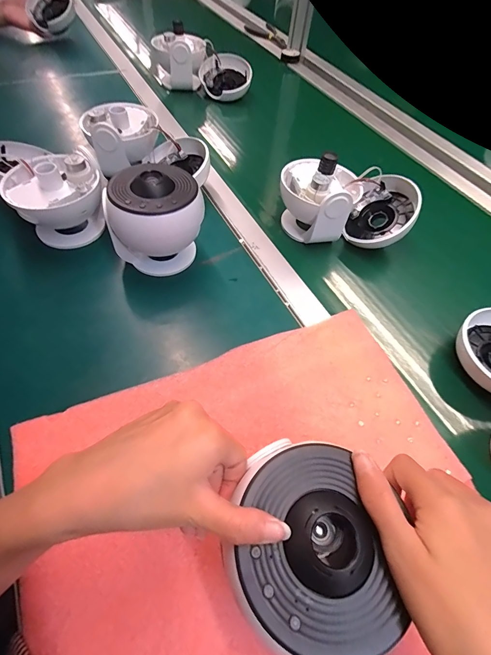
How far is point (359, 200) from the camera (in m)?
0.443
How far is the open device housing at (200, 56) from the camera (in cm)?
75.7
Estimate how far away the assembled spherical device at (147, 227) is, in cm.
43.5
